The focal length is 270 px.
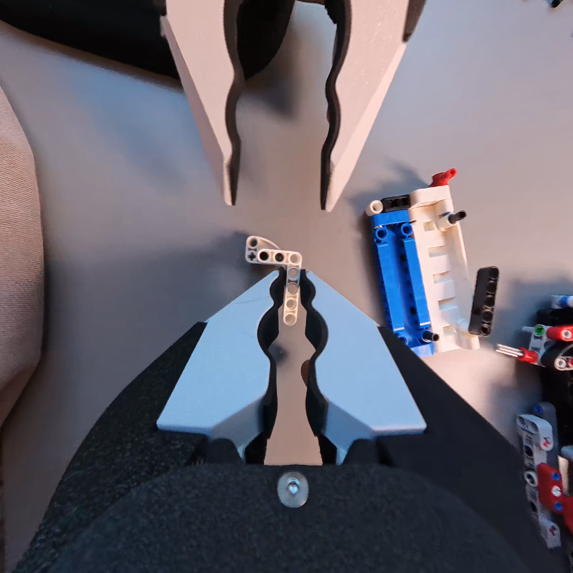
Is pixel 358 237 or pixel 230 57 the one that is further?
pixel 358 237

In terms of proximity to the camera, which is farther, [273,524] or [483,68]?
[483,68]

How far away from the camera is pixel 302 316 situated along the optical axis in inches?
6.46

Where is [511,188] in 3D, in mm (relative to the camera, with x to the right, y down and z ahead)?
(147, -63, 176)

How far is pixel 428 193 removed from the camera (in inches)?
6.15

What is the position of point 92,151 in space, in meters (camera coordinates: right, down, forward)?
(-0.112, -0.077, 0.166)

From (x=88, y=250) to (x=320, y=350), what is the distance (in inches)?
5.89

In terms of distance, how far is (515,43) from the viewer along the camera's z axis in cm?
18.3

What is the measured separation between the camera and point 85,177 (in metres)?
0.165

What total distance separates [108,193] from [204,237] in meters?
0.060

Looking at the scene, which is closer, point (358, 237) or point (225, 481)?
point (225, 481)

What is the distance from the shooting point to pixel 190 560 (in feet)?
0.132

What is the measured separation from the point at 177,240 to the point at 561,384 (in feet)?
0.783

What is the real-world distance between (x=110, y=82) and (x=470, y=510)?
0.242m

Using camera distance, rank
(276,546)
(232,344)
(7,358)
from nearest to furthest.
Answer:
1. (276,546)
2. (232,344)
3. (7,358)

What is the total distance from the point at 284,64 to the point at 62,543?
0.739ft

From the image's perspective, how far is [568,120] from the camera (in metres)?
0.181

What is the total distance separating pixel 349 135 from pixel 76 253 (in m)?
0.159

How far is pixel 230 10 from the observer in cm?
9.7

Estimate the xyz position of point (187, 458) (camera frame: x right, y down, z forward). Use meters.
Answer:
(-0.021, 0.036, 0.057)

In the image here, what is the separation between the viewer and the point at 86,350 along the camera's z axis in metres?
0.157

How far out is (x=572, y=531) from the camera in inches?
5.33

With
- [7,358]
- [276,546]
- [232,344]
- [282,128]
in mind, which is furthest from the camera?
[282,128]
